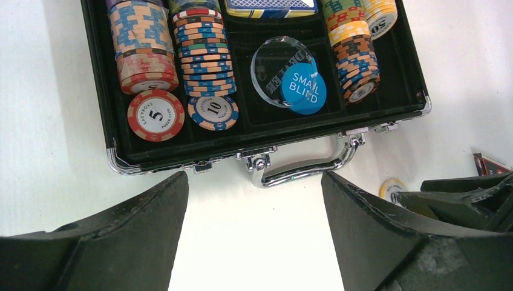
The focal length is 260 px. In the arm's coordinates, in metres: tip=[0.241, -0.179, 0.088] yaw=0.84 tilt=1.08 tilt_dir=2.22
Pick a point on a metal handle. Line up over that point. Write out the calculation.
Metal handle: pixel (289, 173)
Going straight down, the gripper lands at: (223, 181)
Gap right in the image: about 0.059 m
Gap up in the image: about 0.008 m
Image right, in the arm's axes = (cos(yaw), sin(yaw)) = (cos(0.84), sin(0.84)) = (0.667, 0.745)
Image up, in the arm's axes = (-sin(yaw), cos(yaw)) = (-0.745, 0.667)
Move = gap right * image right + gap up * image up = 0.059 * (0.667, 0.745) + 0.008 * (-0.745, 0.667) = (0.033, 0.049) m
Target = tip + move = (0.241, -0.179) + (0.033, 0.049) = (0.274, -0.130) m
Length of the move = sqrt(0.033^2 + 0.049^2) = 0.059 m
Lined up to begin with (within 0.02 m)? 0.059 >= 0.02, so no
